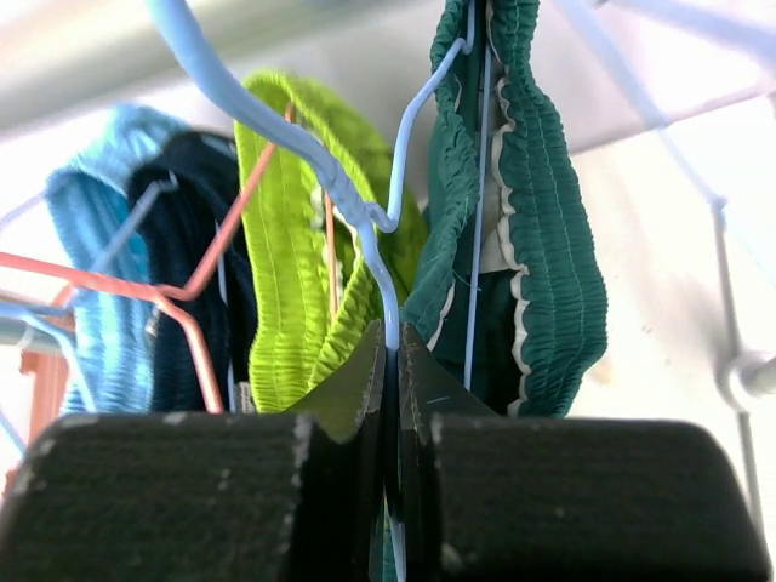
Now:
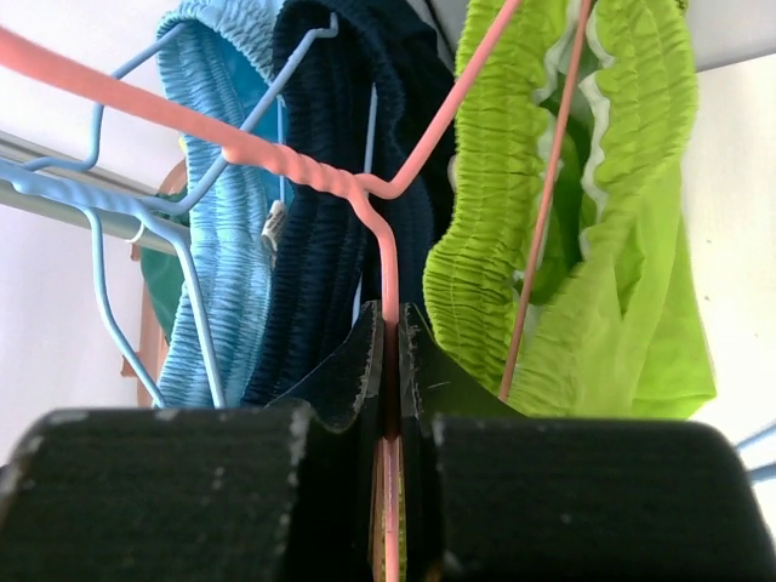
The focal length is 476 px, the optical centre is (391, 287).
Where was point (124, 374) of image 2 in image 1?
hidden
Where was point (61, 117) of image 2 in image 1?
out of view
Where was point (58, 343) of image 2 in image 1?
out of view
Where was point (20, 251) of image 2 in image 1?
out of view
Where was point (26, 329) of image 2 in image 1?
out of view
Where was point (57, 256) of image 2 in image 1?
out of view
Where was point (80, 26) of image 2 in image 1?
out of view
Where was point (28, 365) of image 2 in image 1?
out of view
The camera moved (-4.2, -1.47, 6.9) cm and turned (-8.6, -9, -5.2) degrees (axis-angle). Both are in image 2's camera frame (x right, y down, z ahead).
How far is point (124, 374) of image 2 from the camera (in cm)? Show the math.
In image 1: hidden, so can't triangulate
Depth by eye: about 81.5 cm
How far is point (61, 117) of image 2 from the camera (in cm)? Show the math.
In image 1: out of view, so can't triangulate
Depth by eye: about 53.9 cm
